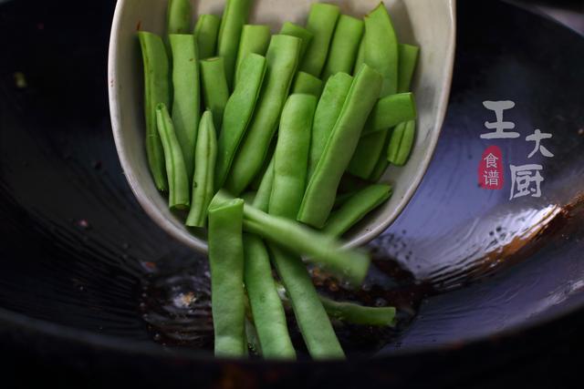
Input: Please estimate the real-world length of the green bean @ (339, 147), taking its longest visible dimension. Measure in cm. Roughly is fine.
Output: 6 cm
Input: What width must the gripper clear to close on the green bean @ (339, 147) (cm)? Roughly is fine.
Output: 1 cm
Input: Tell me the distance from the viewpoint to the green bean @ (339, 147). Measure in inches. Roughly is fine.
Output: 16 in
